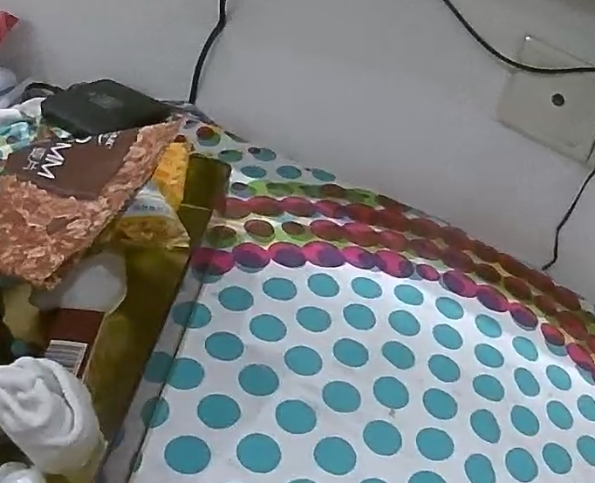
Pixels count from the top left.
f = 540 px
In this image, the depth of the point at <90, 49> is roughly 60.9 centimetres.
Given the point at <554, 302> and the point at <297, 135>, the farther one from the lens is the point at <297, 135>.
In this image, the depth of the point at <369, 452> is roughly 28.9 centimetres.
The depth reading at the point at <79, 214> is 24.9 centimetres.
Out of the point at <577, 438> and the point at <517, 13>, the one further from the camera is the point at <517, 13>.
